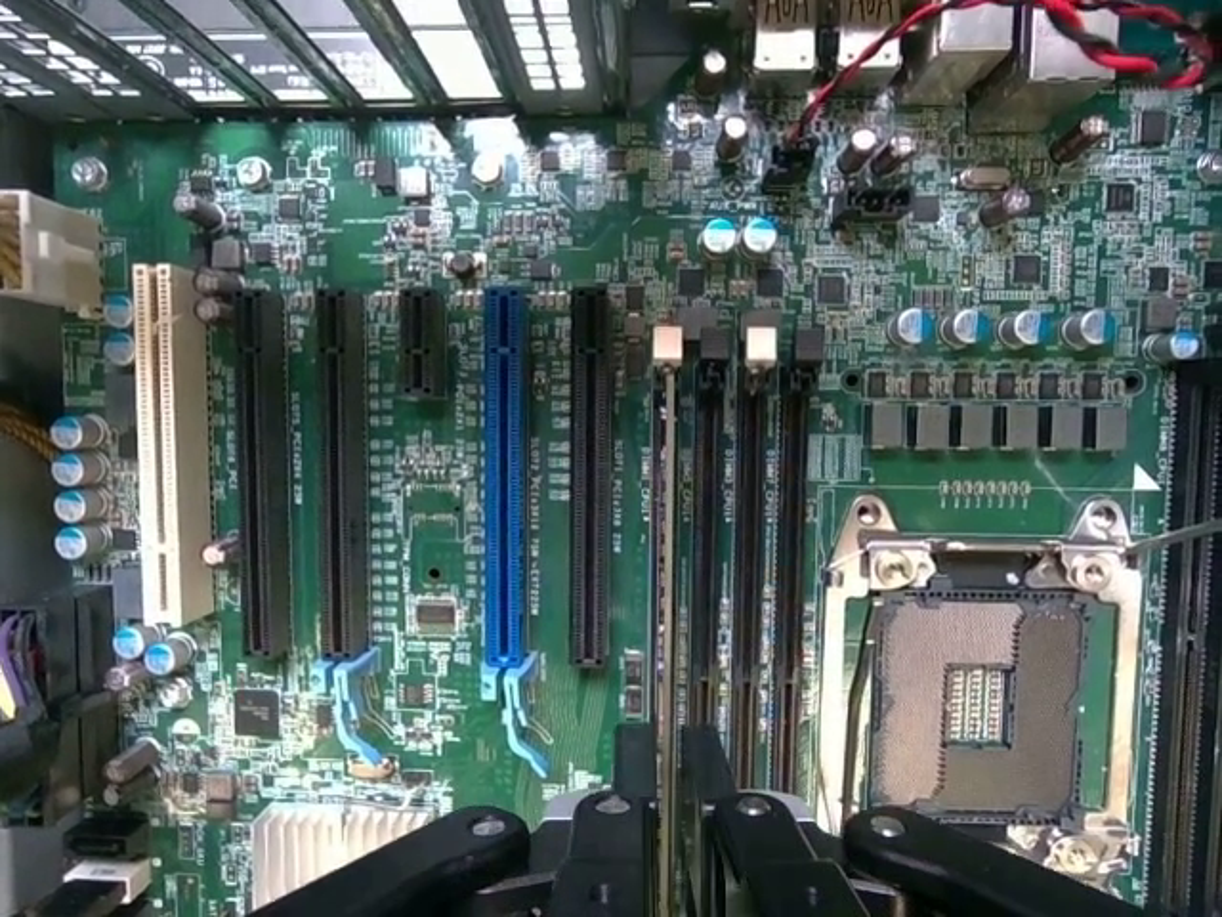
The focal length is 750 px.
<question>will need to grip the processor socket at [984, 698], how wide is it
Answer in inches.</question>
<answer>1.9in</answer>
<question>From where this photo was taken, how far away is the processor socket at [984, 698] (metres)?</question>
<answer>0.184m</answer>
